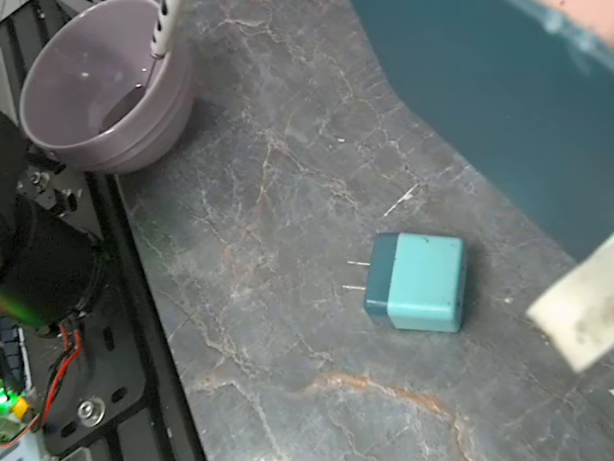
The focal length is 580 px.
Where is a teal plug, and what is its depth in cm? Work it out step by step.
Position in the image: (416, 266)
Edges: (368, 278), (464, 285)
Apparent span = sqrt((464 - 368)^2 + (285 - 278)^2) = 96 px
Physical span: about 4.6 cm
Distance = focal length * physical span / apparent span = 580 * 4.6 / 96 = 27.8 cm
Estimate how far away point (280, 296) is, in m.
0.33
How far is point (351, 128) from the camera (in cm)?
36.0
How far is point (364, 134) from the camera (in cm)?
35.5
